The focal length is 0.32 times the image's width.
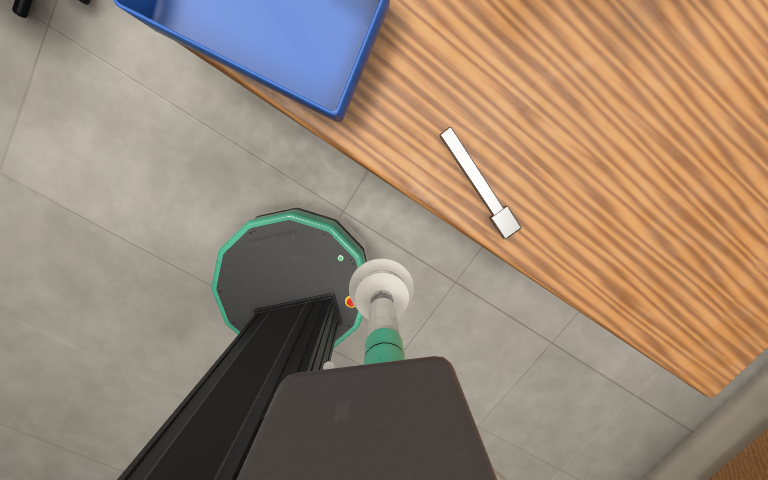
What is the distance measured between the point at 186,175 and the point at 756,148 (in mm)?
1518

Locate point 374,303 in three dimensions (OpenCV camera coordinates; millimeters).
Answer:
(-5, 37, 157)

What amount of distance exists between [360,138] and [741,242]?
25.14 inches

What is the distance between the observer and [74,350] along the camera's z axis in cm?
125.2

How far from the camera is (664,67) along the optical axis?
377 mm

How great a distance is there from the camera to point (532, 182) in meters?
0.408

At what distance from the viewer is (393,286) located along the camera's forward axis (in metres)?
0.170

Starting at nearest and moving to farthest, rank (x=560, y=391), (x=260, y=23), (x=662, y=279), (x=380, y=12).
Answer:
(x=380, y=12), (x=260, y=23), (x=662, y=279), (x=560, y=391)

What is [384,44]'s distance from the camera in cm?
35.7

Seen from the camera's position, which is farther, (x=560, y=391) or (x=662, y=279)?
(x=560, y=391)

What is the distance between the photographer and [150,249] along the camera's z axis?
1153mm

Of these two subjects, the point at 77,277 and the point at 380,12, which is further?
the point at 77,277

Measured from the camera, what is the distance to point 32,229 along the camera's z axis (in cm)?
111.5

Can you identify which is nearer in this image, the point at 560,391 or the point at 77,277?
the point at 77,277

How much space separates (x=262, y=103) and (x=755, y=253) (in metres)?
1.343

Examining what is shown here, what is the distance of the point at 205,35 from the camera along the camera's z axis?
1.121 feet

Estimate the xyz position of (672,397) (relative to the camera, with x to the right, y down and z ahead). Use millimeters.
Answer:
(1542, 842, 1451)

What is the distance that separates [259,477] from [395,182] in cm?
38.7

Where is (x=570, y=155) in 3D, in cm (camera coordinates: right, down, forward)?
(27.5, -12.5, 40.0)

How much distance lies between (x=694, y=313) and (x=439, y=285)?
0.827 m

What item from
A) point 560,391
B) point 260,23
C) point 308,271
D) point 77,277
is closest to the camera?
point 260,23

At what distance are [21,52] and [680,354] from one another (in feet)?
6.835

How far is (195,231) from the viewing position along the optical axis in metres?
1.142
